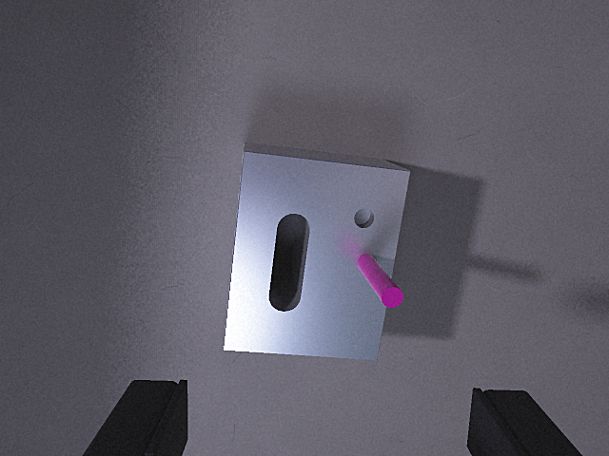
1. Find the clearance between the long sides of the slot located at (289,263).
Approximately 0.018 meters
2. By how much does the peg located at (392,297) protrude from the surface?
Approximately 0.055 meters
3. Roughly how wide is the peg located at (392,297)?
Approximately 0.010 meters
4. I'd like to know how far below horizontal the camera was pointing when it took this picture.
Approximately 75°
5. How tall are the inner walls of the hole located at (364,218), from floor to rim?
Approximately 0.010 meters
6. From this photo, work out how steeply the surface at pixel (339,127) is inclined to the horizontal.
Approximately 0°
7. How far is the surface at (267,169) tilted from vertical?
Approximately 90°
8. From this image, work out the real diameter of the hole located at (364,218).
Approximately 0.011 meters
